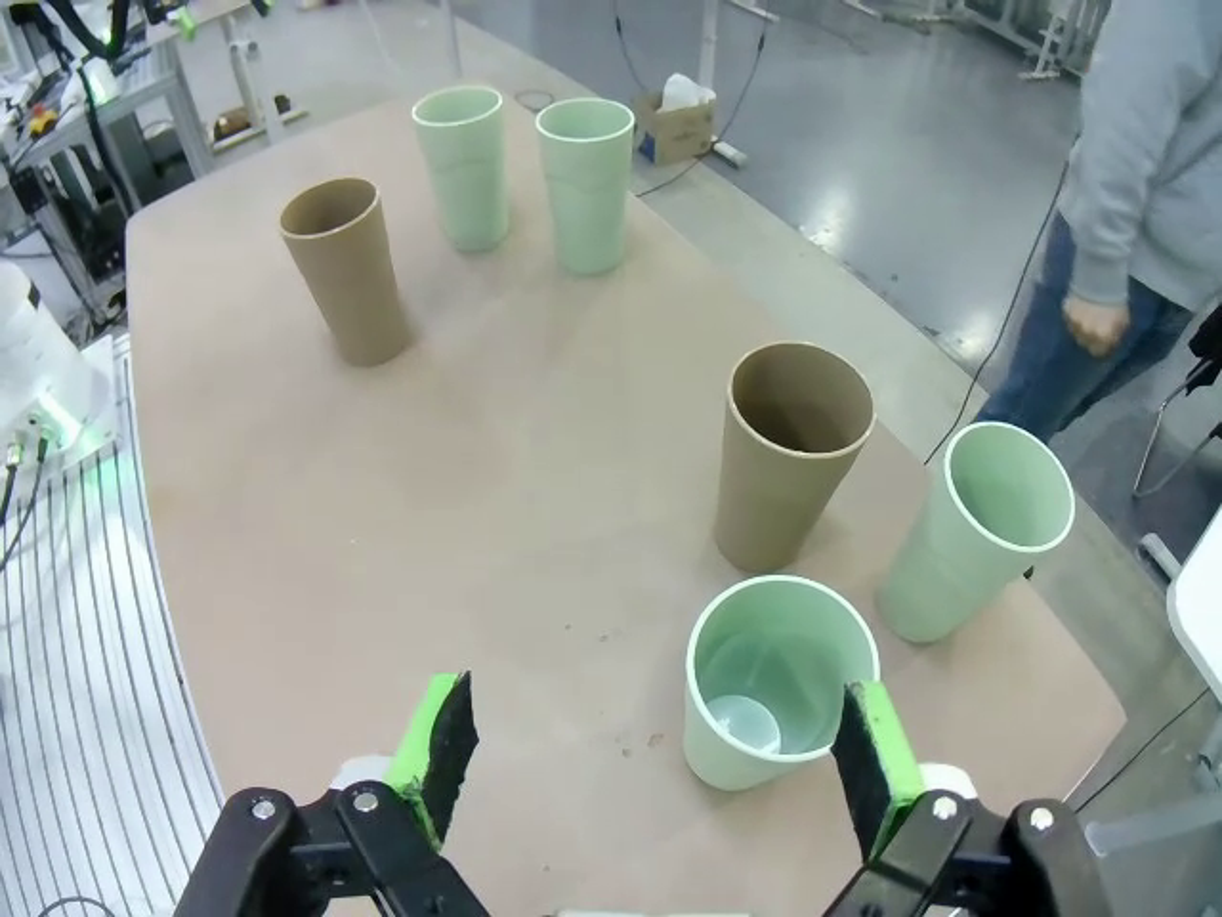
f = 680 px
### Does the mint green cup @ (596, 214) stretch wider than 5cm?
yes

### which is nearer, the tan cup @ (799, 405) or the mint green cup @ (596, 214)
the tan cup

